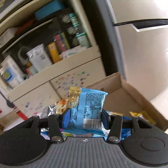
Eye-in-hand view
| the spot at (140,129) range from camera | 5.9 centimetres |
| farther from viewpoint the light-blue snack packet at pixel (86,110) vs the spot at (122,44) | the spot at (122,44) |
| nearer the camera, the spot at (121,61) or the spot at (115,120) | the spot at (115,120) |
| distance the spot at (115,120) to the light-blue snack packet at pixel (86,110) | 5.5 centimetres |
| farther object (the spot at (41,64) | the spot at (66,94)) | the spot at (66,94) |
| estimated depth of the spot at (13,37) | 34.7 centimetres |
